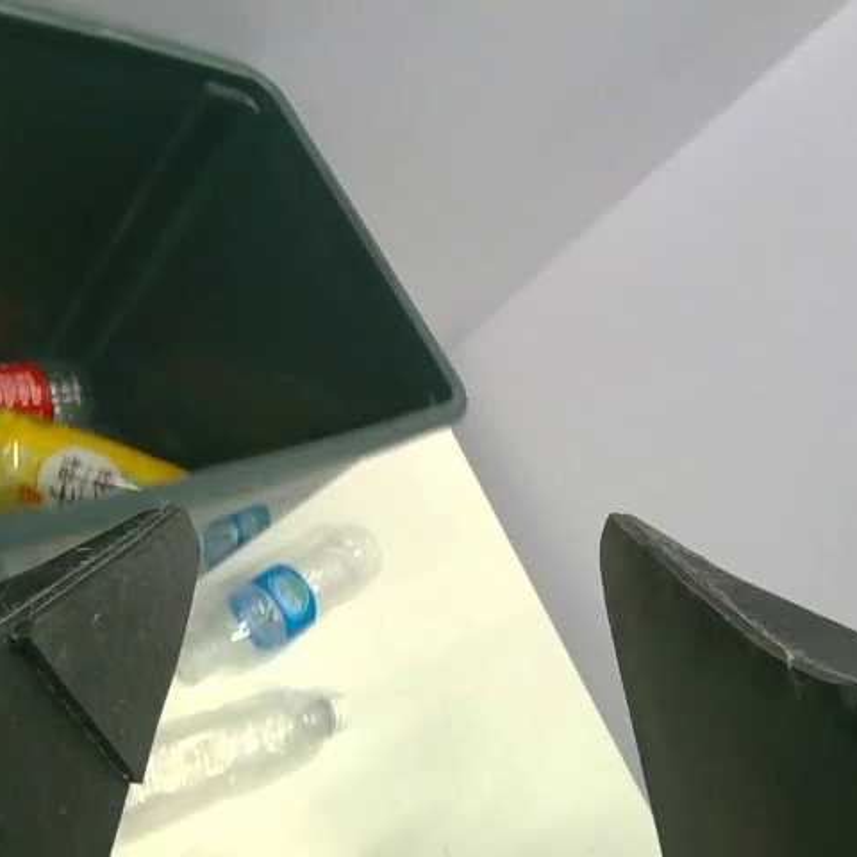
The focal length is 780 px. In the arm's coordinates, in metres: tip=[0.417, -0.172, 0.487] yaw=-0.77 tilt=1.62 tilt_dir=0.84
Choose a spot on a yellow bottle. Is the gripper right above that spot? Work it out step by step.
Yellow bottle: pixel (18, 459)
Going straight down, the gripper lands: left of the picture
Offset right in the picture: about -0.051 m (measured parallel to the ground, though from here the point appears right of the landing spot)
Offset up in the picture: about 0.210 m
Picture right, in the arm's axes = (cos(yaw), sin(yaw)) = (cos(-0.77), sin(-0.77)) = (0.718, -0.696)
Picture up, in the arm's axes = (-sin(yaw), cos(yaw)) = (0.696, 0.718)
Move = offset right * picture right + offset up * picture up = -0.051 * (0.718, -0.696) + 0.210 * (0.696, 0.718) = (0.110, 0.186) m
New position = tip + move = (0.417, -0.172) + (0.110, 0.186) = (0.527, 0.014) m
Distance to move = sqrt(0.110^2 + 0.186^2) = 0.216 m
Lined up (within 0.02 m)? 0.216 >= 0.02, so no
